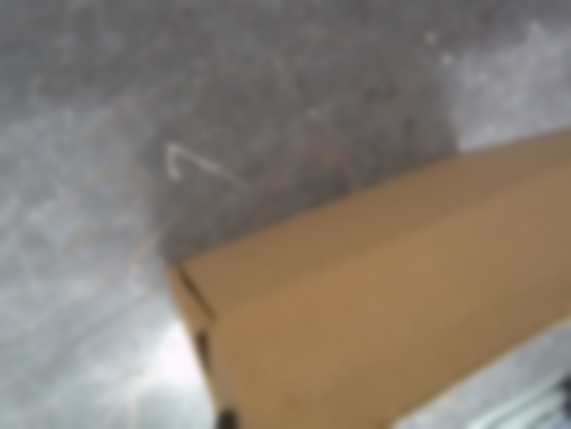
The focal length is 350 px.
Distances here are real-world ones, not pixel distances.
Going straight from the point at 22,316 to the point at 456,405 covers 0.418 m.
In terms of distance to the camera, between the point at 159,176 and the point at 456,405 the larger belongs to the point at 456,405.
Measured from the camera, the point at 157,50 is 0.233 m away.
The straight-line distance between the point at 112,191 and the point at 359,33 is 0.224 m.
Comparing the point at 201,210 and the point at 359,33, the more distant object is the point at 359,33.
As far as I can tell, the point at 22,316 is 0.211 m from the camera.
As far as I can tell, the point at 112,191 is 0.229 m from the camera.
